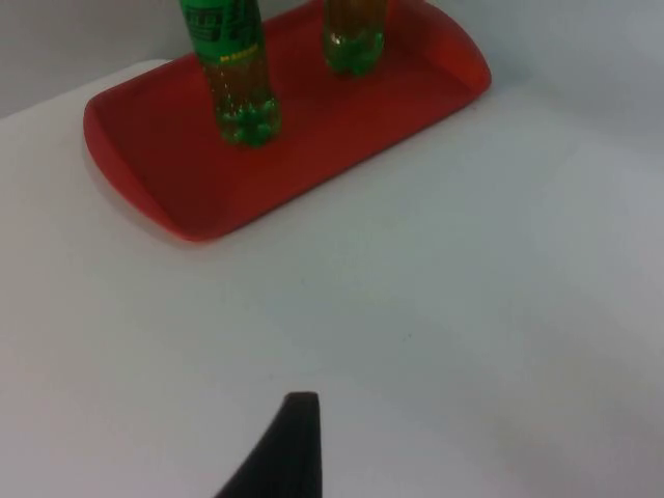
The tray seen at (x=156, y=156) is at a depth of 0.61 meters.
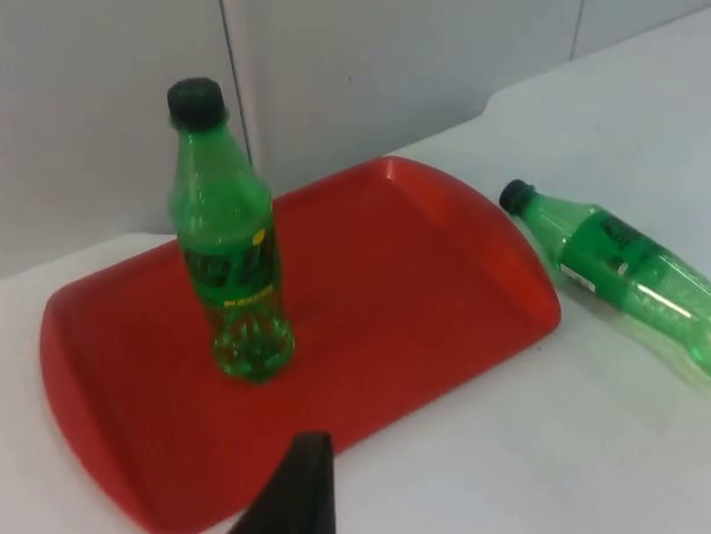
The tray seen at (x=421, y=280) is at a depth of 0.62 meters.
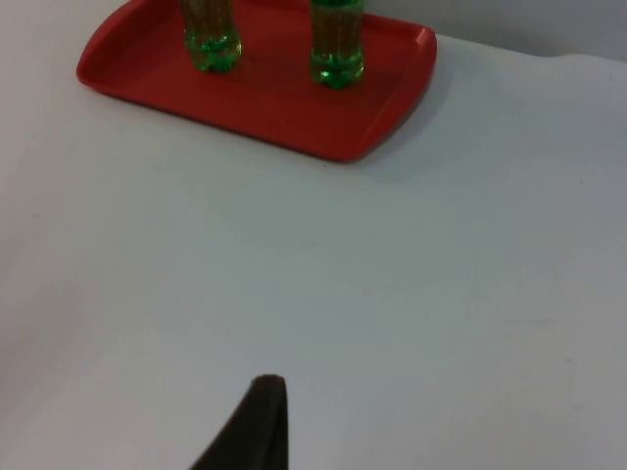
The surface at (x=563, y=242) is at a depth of 0.51 meters.
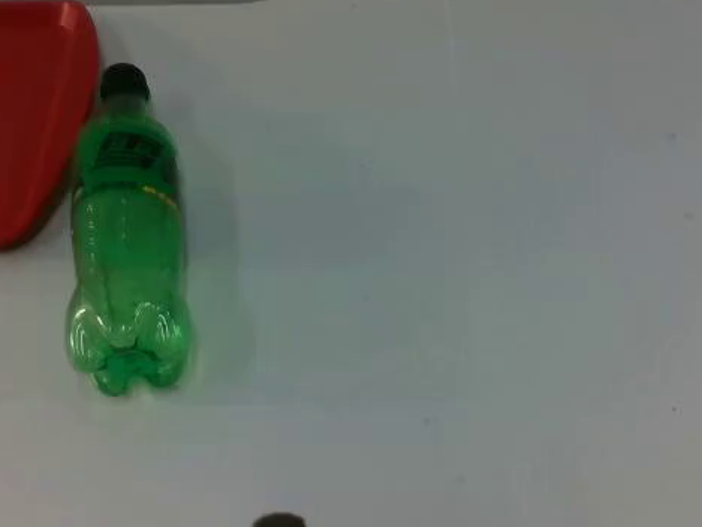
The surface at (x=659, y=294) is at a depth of 0.52 meters.
